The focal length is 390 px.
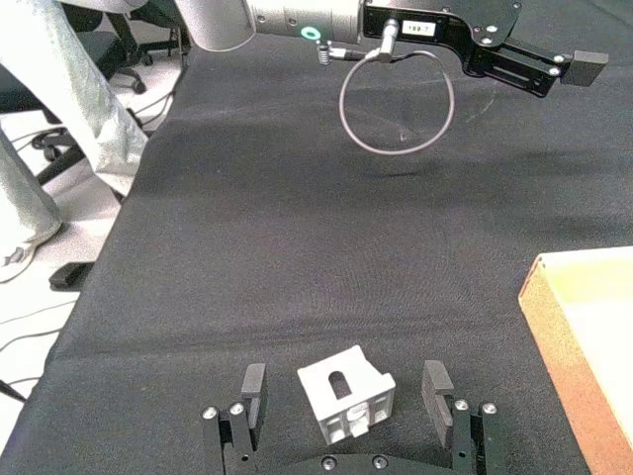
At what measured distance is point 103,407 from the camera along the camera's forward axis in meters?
0.207

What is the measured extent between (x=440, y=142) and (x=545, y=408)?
8.78 inches

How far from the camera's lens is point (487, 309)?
8.90 inches

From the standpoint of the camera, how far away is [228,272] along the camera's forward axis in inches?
10.29

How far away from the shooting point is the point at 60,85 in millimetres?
898

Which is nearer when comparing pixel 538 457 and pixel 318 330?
pixel 538 457

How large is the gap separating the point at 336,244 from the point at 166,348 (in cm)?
12.6

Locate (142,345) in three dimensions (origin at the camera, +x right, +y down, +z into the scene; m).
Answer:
(-0.102, 0.064, 0.230)

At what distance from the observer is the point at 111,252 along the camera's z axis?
0.930 feet

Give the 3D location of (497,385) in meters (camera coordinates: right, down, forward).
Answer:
(0.092, 0.074, 0.196)

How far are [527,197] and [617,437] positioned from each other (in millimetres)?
179

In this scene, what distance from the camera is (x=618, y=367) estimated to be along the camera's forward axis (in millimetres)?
196

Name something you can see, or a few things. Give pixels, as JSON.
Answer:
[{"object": "angle iron", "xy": [346, 393]}]

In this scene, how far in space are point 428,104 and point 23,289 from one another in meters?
1.340

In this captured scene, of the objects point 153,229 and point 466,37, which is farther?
point 153,229

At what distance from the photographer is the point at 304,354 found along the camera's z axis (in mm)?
217

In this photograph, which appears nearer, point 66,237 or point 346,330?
point 346,330

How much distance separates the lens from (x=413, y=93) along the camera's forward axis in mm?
391
